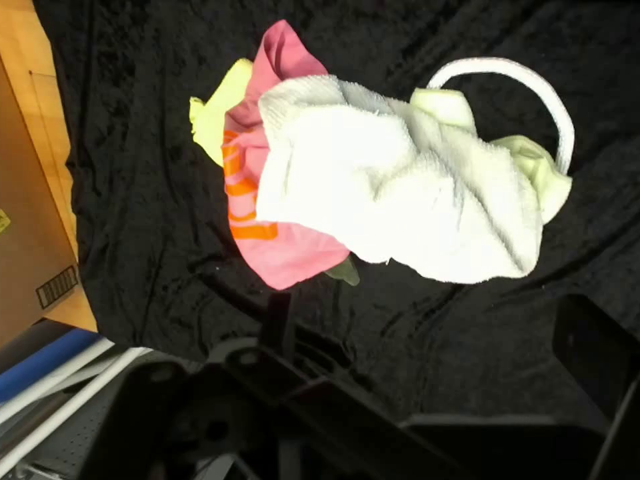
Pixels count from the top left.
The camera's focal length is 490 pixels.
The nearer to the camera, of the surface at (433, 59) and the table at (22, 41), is the surface at (433, 59).
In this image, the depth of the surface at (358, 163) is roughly 41.1 cm.
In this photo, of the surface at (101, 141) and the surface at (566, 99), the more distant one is the surface at (101, 141).
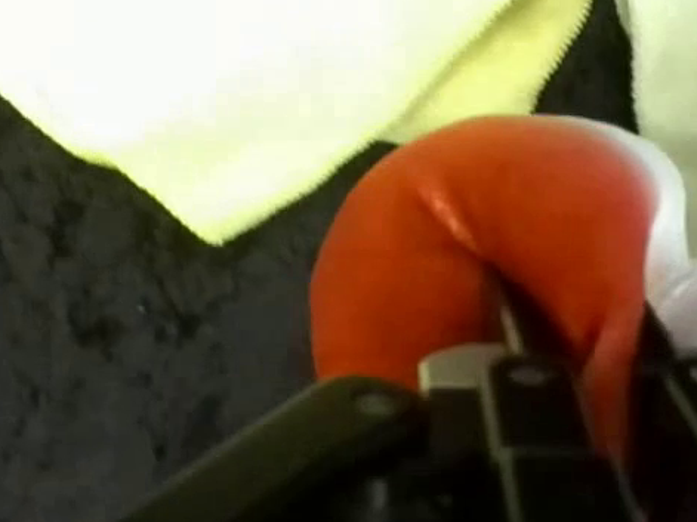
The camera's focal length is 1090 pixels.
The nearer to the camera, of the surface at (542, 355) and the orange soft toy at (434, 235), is the surface at (542, 355).
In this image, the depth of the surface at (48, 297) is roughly 31.7 cm.
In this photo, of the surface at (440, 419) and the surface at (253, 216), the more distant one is the surface at (253, 216).
